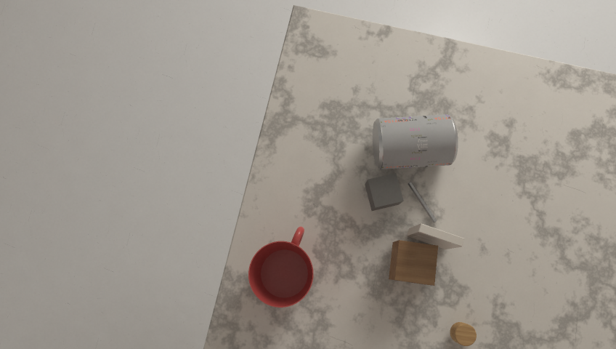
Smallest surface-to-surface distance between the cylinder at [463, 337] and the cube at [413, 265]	67mm
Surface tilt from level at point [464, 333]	0°
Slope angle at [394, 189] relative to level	0°
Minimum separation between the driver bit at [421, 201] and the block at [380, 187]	21mm
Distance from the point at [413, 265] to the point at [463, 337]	122mm
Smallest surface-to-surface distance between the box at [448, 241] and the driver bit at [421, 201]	20mm
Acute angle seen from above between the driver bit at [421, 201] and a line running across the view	59°
